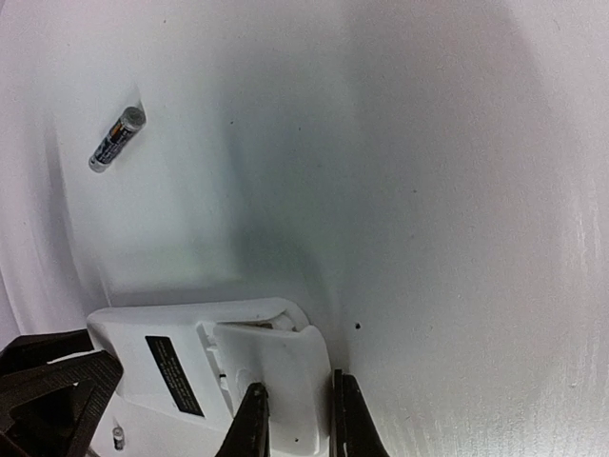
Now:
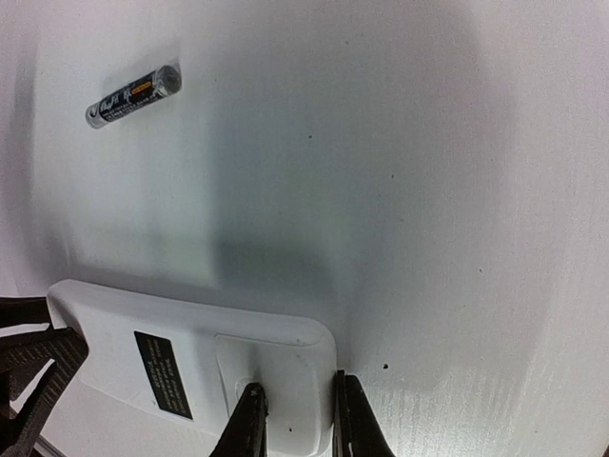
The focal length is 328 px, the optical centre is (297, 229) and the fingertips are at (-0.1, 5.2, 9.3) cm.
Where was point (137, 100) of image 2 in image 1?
[116, 139]
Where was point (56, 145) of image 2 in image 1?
[80, 195]
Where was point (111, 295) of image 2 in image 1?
[131, 312]
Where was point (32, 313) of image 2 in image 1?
[79, 344]
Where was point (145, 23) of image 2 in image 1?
[115, 82]
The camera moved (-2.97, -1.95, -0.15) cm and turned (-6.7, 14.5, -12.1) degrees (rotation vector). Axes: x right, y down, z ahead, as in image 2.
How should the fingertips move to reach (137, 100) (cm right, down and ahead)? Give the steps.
In image 1: (116, 139)
Lens distortion: too large to triangulate
Estimated depth ≈ 7.5 cm
Right of the camera ≈ -4.3 cm
Down from the camera ≈ -3.4 cm
Offset = (right, down, depth) - fingertips = (-4.3, -3.4, 7.5) - (-0.1, 5.2, 9.3) = (-4.2, -8.6, -1.8) cm
Between the fingers? no
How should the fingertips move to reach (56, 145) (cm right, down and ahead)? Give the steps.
In image 1: (80, 195)
Lens distortion: noticeable, but triangulation still works here
Corrected for the turn = (80, 195) rotated by (6.7, -14.5, 12.1) degrees = (-56, 74)
Disparity in x = -56 - 56 = -112 px
Pixels from centre = -56 - 297 = -353 px
Depth = (focal length × move right - pixels from centre × move ahead) / disparity = (328 × (-2.97) - (-353) × (-0.15)) / (-112) = (-974.16 - 52.95) / (-112) = -1027.11 / (-112) = 9.2 cm
Right of the camera ≈ -8.6 cm
Down from the camera ≈ -3.0 cm
Offset = (right, down, depth) - fingertips = (-8.6, -3.0, 9.2) - (-0.1, 5.2, 9.3) = (-8.5, -8.2, -0.1) cm
Between the fingers? no
